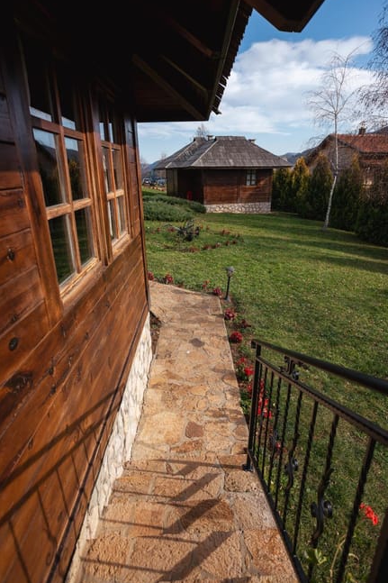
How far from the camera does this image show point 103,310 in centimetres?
235

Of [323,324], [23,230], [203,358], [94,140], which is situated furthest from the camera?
[323,324]

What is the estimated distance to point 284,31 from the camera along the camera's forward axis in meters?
1.38

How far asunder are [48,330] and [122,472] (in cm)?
206

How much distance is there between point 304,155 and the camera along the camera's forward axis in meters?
23.9

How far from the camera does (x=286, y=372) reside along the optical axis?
2.03m

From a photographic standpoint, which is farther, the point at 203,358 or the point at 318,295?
the point at 318,295

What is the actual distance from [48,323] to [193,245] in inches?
409

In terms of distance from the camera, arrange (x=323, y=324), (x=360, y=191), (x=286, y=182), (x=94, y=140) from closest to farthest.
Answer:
(x=94, y=140) → (x=323, y=324) → (x=360, y=191) → (x=286, y=182)

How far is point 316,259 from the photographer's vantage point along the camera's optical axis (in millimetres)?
10634

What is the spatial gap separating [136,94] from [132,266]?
2.42m

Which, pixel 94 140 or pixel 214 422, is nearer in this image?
pixel 94 140

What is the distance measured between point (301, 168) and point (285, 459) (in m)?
23.9

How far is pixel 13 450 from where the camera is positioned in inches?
44.4

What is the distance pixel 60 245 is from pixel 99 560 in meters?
1.93

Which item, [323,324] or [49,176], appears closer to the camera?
[49,176]

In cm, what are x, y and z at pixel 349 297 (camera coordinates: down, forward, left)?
(16, 749, -396)

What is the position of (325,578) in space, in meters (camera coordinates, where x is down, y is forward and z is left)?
(1.97, 2.08, -0.91)

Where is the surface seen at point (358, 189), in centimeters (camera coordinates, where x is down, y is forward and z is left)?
(-585, 1681, -948)

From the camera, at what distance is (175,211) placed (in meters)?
15.7

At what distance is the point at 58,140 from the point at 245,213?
68.3 feet

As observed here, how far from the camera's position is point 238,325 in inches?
230

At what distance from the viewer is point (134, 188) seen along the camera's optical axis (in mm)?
3876
